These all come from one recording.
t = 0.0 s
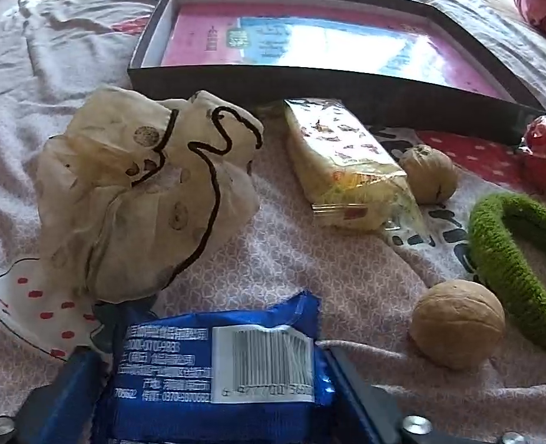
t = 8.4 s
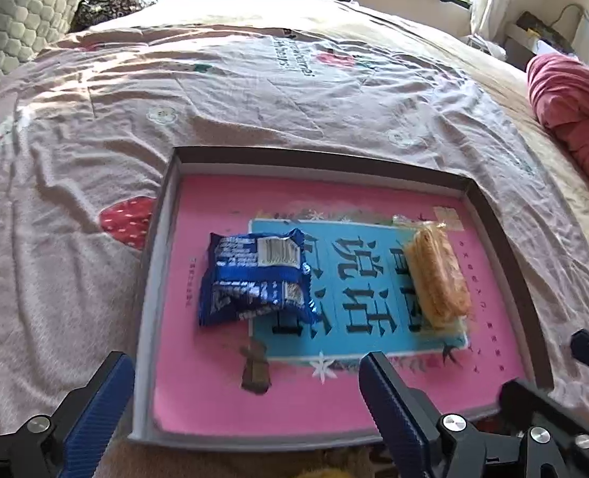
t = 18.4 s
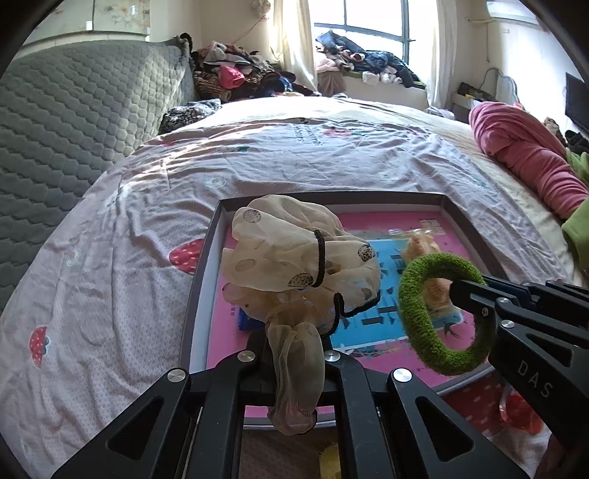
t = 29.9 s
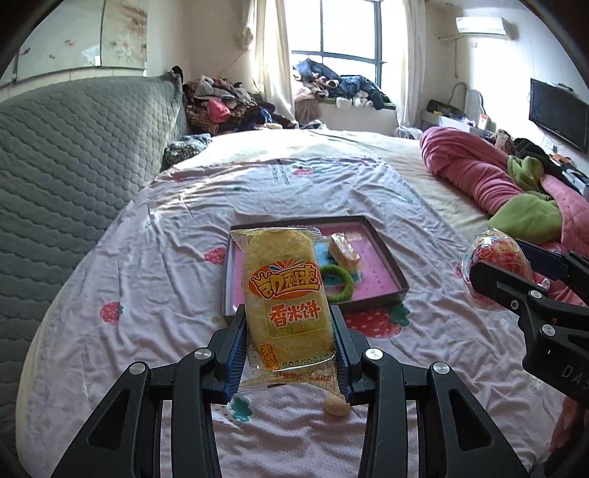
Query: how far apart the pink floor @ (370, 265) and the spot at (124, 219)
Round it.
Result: My estimate is 0.66 metres.
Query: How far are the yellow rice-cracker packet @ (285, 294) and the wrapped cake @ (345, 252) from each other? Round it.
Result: Around 0.32 metres, point to point.
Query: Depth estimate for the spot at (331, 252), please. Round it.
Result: Close to 0.43 metres.
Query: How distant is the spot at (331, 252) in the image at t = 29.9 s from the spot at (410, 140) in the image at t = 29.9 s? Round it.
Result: It comes to 1.56 metres.
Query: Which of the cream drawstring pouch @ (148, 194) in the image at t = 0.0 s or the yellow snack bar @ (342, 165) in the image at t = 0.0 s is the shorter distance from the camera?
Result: The cream drawstring pouch is nearer.
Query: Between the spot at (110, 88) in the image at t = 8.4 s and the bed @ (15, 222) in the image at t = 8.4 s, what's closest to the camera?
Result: The bed @ (15, 222) in the image at t = 8.4 s.
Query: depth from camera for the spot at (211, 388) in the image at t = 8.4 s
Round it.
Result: Approximately 0.18 metres.
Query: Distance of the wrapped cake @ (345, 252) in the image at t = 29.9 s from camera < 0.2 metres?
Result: no
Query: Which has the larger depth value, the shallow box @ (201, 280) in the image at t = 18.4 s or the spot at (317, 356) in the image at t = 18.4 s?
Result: The more distant is the shallow box @ (201, 280) in the image at t = 18.4 s.
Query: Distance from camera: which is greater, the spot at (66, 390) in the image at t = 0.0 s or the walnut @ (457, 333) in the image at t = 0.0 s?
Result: The walnut @ (457, 333) in the image at t = 0.0 s, I'd say.
